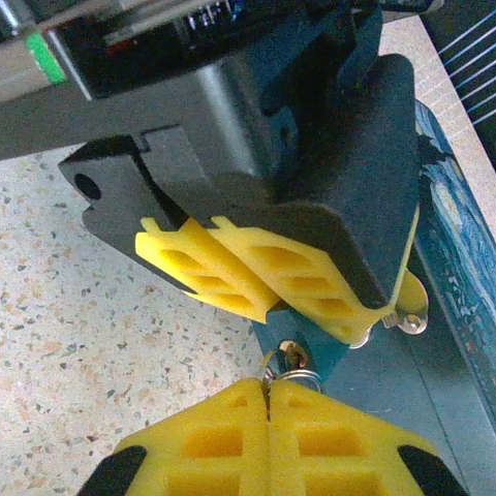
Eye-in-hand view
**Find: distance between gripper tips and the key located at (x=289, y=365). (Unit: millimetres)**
about 11 mm

